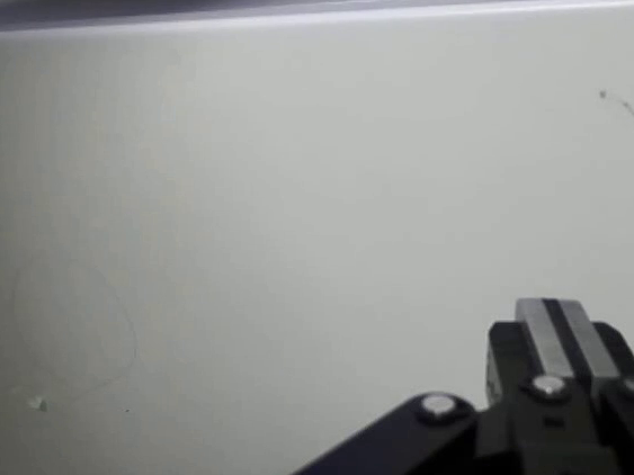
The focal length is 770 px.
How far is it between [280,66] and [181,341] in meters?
0.180

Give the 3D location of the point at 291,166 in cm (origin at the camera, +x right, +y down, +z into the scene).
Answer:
(-1.2, -3.5, 38.6)

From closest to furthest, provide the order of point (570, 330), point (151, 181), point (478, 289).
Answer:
point (570, 330) < point (478, 289) < point (151, 181)

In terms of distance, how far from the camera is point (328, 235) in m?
0.397

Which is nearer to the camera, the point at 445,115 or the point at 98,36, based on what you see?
the point at 445,115

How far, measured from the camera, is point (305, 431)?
461 millimetres

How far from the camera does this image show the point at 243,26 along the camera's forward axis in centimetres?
36.3

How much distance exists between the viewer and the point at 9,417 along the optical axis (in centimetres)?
53.5

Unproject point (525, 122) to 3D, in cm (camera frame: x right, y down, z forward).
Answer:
(9.4, -5.2, 33.9)

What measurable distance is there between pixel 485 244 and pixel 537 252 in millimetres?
25

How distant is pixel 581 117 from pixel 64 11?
27.4cm

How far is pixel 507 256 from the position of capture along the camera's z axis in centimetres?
37.0

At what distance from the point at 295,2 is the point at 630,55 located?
0.507 ft

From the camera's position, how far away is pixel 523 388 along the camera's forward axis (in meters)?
0.124

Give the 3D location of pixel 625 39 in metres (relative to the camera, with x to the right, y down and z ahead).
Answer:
(0.129, -0.082, 0.311)

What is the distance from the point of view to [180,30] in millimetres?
374

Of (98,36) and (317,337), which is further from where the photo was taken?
(317,337)

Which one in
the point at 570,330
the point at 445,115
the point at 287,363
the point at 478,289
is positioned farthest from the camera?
the point at 287,363

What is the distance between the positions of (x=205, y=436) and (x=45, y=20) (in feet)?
0.838

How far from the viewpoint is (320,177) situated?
0.384 metres

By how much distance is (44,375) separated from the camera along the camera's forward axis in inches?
19.95

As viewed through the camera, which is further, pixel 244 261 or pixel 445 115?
pixel 244 261

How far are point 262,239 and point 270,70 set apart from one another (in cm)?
9.0
